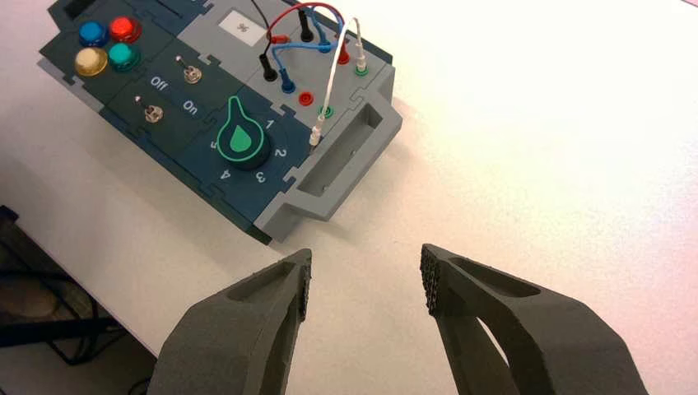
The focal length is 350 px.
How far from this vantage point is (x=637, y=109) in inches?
15.98

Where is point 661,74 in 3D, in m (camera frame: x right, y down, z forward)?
(0.376, -0.145, 0.416)

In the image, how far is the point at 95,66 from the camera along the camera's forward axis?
0.352 metres

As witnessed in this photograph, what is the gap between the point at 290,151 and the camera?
31.9cm

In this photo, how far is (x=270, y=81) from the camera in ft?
1.123

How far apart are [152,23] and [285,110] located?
18.6 cm

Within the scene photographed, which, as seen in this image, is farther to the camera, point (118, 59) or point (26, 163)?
point (26, 163)

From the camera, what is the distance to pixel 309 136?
0.322 m

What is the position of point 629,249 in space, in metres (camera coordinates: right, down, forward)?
(0.294, 0.057, 0.362)

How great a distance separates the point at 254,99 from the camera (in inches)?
13.30

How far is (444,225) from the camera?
1.248 feet

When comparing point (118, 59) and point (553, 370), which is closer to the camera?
point (553, 370)

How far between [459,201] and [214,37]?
314mm

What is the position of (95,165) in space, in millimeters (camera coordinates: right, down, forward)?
(-309, -36, 424)

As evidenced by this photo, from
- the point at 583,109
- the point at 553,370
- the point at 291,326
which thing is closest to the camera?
the point at 553,370

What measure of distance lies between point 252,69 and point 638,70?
0.453m

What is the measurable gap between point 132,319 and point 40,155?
0.246 metres

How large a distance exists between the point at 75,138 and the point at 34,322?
33.5 cm

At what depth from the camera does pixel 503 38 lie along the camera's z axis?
0.443 metres

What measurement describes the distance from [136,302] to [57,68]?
259 mm

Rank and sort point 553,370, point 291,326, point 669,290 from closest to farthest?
point 553,370
point 291,326
point 669,290

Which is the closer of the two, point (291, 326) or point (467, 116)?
point (291, 326)

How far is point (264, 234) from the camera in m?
0.339
